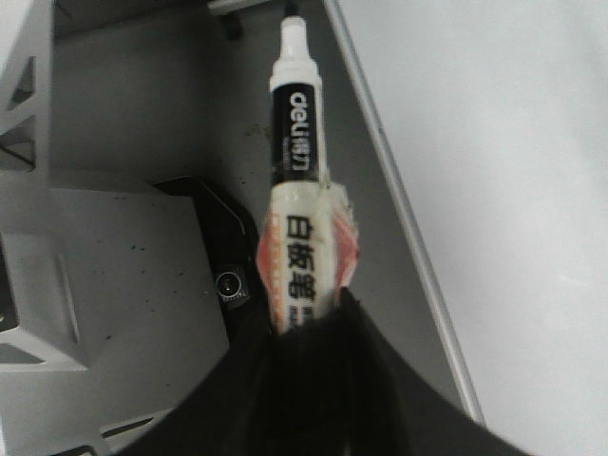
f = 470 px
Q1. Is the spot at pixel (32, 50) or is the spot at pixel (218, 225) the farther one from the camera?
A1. the spot at pixel (218, 225)

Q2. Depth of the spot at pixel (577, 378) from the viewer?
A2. 31.1cm

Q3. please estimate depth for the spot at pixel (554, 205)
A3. 30.8cm

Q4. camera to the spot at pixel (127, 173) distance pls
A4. 118.0cm

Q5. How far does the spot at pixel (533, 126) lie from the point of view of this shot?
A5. 31.2cm

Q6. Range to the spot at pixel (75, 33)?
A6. 124.9cm

